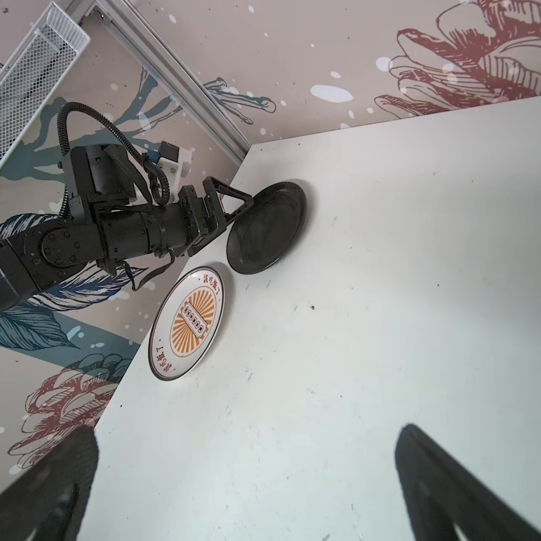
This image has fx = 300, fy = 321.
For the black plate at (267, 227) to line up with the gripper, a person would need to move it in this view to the left.
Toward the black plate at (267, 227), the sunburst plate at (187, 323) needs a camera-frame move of 0.127 m right, 0.142 m up and 0.032 m back.
